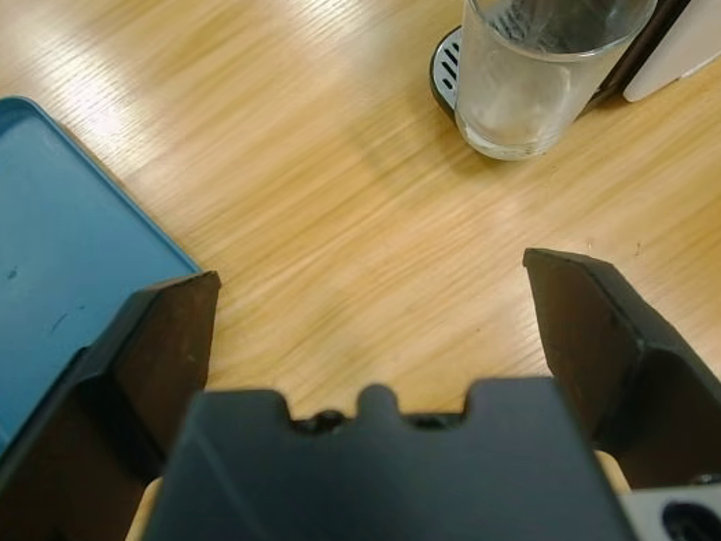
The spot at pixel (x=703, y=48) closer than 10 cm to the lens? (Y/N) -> N
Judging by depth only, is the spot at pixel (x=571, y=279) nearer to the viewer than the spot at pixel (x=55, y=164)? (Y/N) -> Y
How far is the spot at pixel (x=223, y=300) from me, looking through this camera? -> 25.7 cm
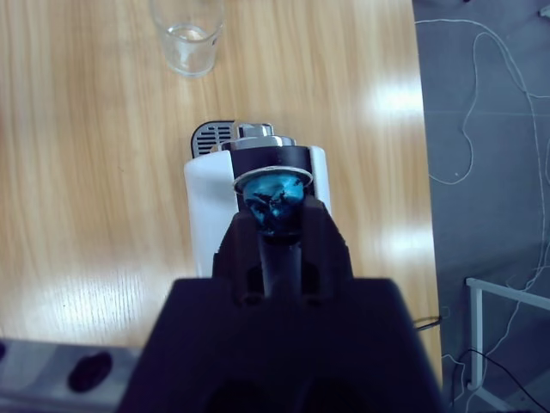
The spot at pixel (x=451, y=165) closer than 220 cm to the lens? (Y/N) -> Y
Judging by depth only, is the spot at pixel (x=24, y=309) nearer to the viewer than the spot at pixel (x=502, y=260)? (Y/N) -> Y
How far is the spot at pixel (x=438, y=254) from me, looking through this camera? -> 151.4 cm
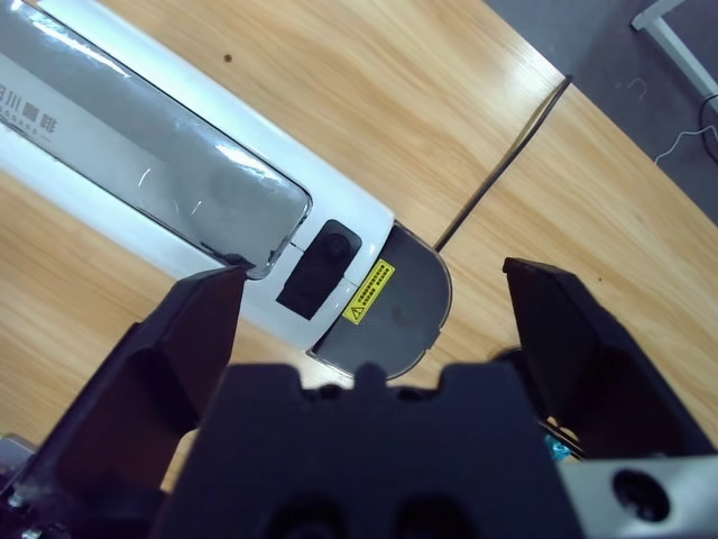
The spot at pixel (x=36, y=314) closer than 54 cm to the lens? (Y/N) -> Y
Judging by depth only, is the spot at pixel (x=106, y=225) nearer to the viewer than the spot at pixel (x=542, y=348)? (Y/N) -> N
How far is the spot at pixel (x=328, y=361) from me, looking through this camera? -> 21.7 cm
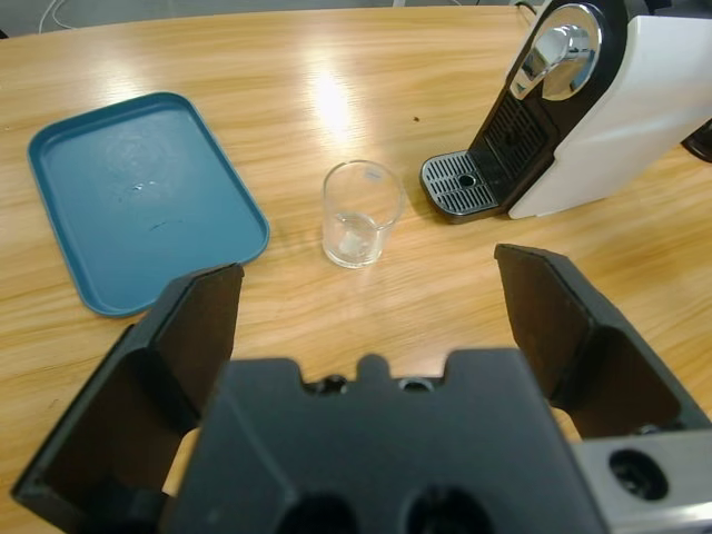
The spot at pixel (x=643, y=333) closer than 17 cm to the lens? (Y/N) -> N
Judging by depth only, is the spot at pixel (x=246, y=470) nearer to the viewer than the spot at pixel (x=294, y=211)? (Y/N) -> Y
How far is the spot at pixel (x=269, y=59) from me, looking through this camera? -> 43.9 cm
